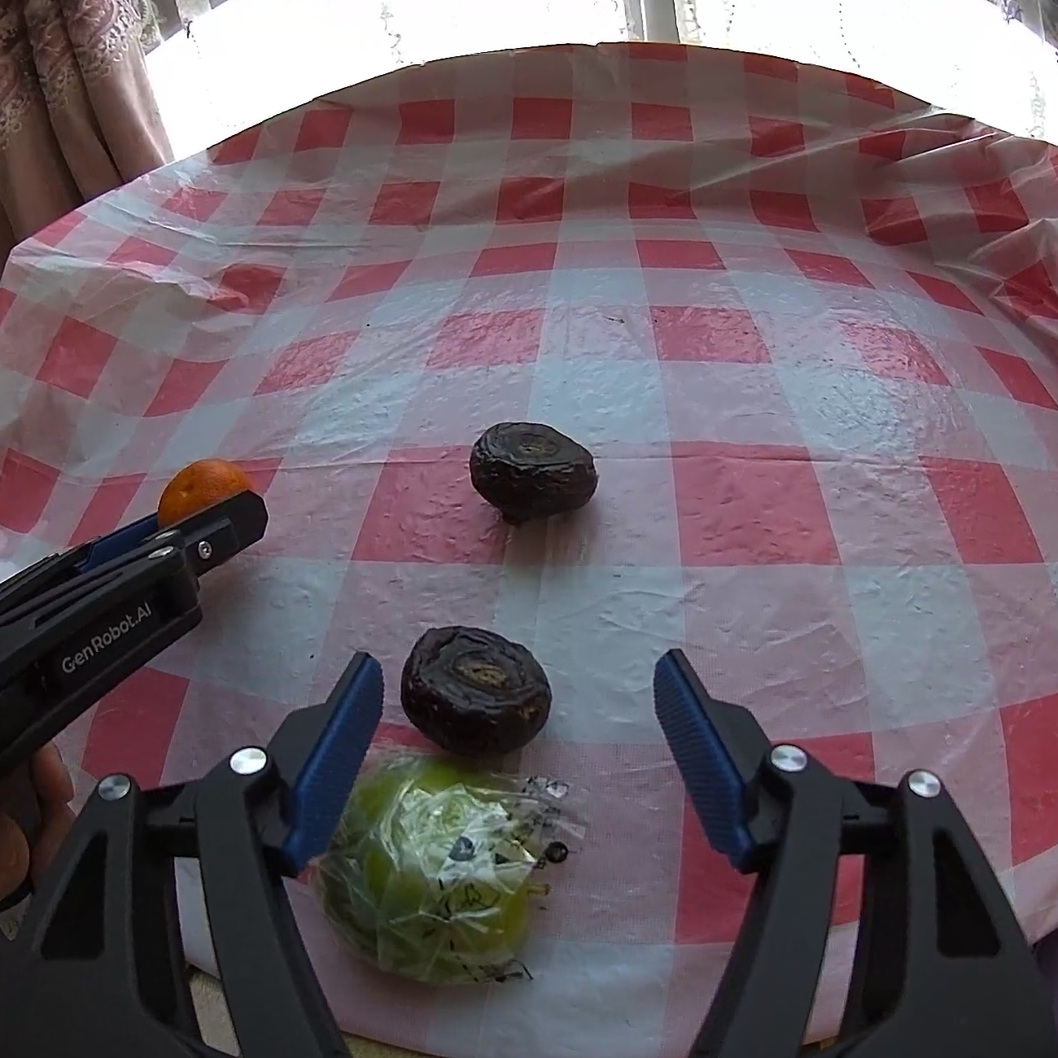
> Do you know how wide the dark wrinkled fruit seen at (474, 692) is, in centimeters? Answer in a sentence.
To grasp the dark wrinkled fruit seen at (474, 692), the gripper must open about 3.6 cm.
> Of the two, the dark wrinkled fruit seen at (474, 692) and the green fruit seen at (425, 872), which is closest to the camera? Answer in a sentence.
Comparing how far the dark wrinkled fruit seen at (474, 692) and the green fruit seen at (425, 872) are from the camera, the nearer is the green fruit.
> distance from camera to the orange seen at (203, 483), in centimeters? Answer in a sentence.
The z-distance from the camera to the orange seen at (203, 483) is 15.1 cm.
